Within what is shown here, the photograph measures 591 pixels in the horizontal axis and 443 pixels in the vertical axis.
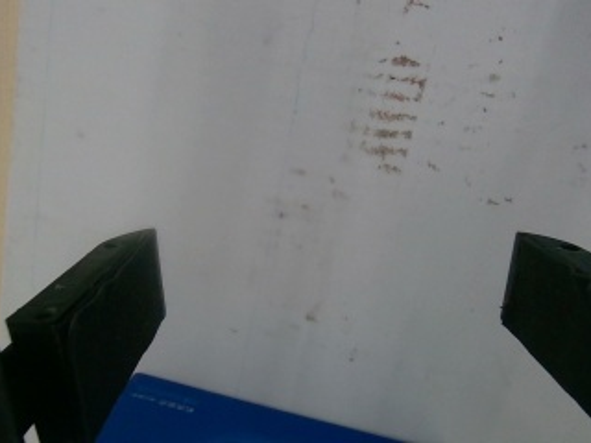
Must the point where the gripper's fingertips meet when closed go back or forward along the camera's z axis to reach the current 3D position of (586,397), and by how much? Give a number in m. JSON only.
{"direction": "back", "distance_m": 0.047}

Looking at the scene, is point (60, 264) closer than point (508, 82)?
No

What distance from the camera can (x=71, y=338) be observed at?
6.0 cm

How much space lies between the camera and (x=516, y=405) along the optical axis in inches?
10.92

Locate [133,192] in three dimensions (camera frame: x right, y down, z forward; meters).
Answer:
(-0.116, -0.021, 0.287)

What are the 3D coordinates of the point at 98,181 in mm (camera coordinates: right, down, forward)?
(-143, -29, 290)

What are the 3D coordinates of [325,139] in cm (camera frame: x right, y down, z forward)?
(2.0, -5.4, 26.3)

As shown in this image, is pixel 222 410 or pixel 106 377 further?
pixel 222 410

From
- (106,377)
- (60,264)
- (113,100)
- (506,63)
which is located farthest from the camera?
(60,264)

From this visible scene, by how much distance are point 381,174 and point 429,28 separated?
0.092m

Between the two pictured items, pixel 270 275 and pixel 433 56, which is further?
pixel 270 275

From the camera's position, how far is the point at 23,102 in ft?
0.945

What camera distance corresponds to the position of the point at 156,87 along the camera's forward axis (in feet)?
0.894

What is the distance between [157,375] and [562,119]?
0.332 metres

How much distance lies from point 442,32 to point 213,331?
0.253 meters

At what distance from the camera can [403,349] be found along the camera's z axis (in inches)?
11.04

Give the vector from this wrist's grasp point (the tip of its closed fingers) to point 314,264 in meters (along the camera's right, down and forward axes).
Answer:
(0.005, 0.022, 0.164)

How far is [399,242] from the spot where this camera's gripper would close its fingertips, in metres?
0.166

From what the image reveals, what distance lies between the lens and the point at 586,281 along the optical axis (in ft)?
0.216

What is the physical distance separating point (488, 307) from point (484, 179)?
0.279 ft

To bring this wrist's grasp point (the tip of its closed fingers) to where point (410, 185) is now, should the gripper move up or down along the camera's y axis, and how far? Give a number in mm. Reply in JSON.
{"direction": "up", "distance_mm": 31}

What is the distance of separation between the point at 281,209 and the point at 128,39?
0.155 meters

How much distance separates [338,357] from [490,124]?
0.185 metres

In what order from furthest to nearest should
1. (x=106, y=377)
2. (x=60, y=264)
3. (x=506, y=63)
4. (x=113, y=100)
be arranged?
(x=60, y=264) > (x=113, y=100) > (x=506, y=63) > (x=106, y=377)

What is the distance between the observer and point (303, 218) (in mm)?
273

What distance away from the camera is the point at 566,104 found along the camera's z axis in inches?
9.49

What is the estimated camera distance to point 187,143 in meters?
0.276
